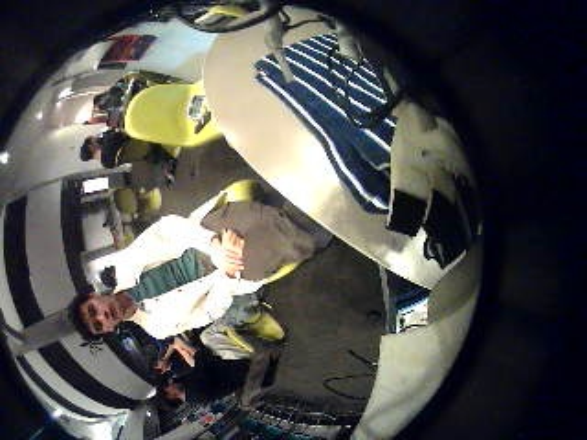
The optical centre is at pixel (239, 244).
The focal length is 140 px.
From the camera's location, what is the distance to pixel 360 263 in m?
0.699

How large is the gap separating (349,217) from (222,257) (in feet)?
1.278

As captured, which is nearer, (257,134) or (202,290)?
(257,134)

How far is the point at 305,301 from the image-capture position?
3.369 ft

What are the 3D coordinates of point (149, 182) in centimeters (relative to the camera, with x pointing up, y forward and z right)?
(120.1, 224.1, -173.0)

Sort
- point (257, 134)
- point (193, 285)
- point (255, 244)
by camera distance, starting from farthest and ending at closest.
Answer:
point (193, 285)
point (255, 244)
point (257, 134)

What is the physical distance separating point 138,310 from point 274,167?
0.680 metres

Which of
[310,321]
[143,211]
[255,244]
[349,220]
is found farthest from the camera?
[143,211]

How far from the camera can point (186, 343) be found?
1.014 m

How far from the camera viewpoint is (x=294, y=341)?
1205 millimetres

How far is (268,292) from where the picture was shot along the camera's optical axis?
124.6 cm

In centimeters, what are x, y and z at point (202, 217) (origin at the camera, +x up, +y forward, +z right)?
(12.1, 60.0, -16.1)

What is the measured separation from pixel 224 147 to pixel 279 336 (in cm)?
193.1

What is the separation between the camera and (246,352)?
916 mm

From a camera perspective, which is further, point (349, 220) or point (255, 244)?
point (255, 244)

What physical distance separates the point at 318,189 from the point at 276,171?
0.218ft

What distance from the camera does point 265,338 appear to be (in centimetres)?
123.9

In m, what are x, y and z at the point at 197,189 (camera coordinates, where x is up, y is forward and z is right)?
(0.617, 1.461, -0.469)

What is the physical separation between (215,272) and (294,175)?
487 mm

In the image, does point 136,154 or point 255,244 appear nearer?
point 255,244

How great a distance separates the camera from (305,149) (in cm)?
14.8

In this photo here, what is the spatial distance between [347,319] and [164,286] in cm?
128.2

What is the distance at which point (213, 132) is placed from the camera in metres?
0.561
